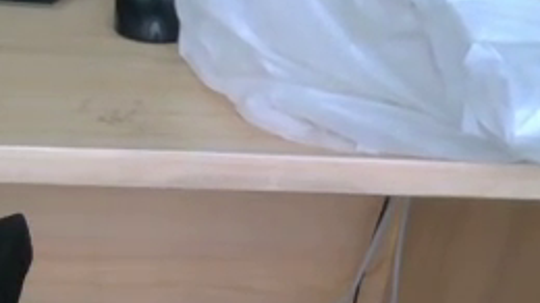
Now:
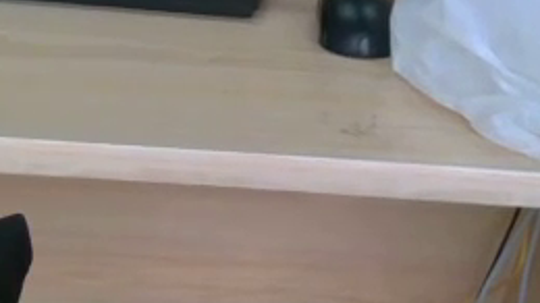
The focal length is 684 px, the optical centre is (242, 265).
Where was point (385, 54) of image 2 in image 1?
[174, 38]
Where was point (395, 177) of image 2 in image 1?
[143, 164]
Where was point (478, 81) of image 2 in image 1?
[242, 64]
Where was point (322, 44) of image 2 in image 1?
[117, 29]
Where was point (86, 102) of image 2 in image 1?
out of view
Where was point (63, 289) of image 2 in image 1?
out of view
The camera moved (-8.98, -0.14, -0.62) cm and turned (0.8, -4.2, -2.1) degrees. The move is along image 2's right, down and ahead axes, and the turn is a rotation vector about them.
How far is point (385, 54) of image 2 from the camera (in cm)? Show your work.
Match in image 1: (174, 38)
Lens distortion: small
Without the rotation = (174, 38) rotated by (-0.8, 4.2, 2.1) degrees = (233, 48)
Disparity in x = 233 - 385 = -152 px
Pixels from centre = 233 - 242 = -9 px
Depth = (focal length * move right - pixels from centre * move ahead) / disparity = (684 * (-8.98) - (-9) * (-0.62)) / (-152) = (-6142.32 - 5.58) / (-152) = -6147.9 / (-152) = 40.4 cm
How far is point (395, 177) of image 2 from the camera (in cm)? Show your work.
Match in image 1: (143, 164)
Lens distortion: small
Without the rotation = (143, 164) rotated by (-0.8, 4.2, 2.1) degrees = (197, 172)
Disparity in x = 197 - 395 = -198 px
Pixels from centre = 197 - 242 = -45 px
Depth = (focal length * move right - pixels from centre * move ahead) / disparity = (684 * (-8.98) - (-45) * (-0.62)) / (-198) = (-6142.32 - 27.9) / (-198) = -6170.22 / (-198) = 31.2 cm
